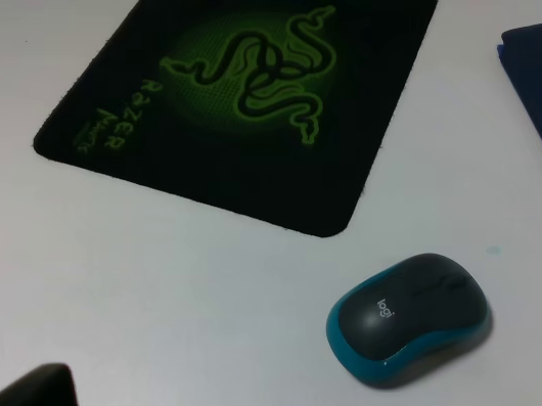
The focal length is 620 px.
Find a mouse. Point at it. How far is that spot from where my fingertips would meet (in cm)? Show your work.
Where the fingertips would meet: pixel (328, 400), depth ≈ 12.4 cm
Mouse: pixel (408, 316), depth ≈ 33.7 cm
Forward = object depth - fingertip depth = 33.7 - 12.4 = 21.3 cm
Right of the fingertips ≈ 4.9 cm
Down from the fingertips ≈ 0.6 cm
Distance = √(forward² + right² + down²) = √(21.3² + 4.9² + 0.6²) = 21.9 cm
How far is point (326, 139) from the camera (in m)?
0.452
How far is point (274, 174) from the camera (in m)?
0.437
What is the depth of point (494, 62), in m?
0.485
